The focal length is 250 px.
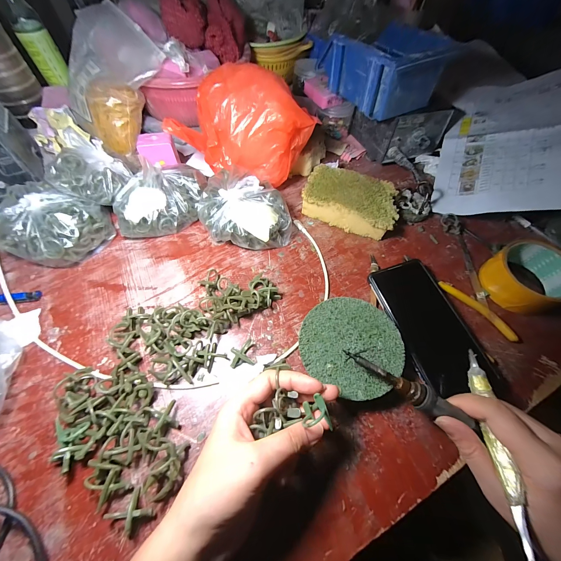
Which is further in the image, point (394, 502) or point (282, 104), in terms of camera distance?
point (282, 104)

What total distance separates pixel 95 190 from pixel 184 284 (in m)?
0.17

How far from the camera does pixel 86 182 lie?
31.7 centimetres

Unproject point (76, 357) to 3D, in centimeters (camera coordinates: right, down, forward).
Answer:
(-22.5, 8.5, 27.4)

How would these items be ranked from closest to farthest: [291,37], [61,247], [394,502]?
[394,502]
[61,247]
[291,37]

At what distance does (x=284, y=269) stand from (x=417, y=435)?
0.23m

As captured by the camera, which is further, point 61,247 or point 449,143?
point 449,143

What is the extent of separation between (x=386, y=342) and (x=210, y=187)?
305mm

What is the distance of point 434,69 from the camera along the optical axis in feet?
1.17

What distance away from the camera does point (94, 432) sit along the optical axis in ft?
0.75

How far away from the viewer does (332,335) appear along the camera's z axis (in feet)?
0.89

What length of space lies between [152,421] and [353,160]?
1.671 feet

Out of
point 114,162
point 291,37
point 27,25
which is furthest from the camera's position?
point 291,37

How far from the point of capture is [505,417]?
0.20 m

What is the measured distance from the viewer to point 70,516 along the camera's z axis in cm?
20.9

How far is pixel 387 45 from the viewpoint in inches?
16.78

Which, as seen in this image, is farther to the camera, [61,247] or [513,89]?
[513,89]

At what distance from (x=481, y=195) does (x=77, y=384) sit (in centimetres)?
58.3

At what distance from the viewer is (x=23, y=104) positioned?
458mm

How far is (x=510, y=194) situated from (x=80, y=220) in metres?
0.59

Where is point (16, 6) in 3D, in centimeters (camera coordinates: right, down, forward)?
(-42.7, -44.4, 40.3)

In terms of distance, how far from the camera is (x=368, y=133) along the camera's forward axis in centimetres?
46.5

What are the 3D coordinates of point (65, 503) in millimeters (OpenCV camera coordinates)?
(-184, 191, 213)
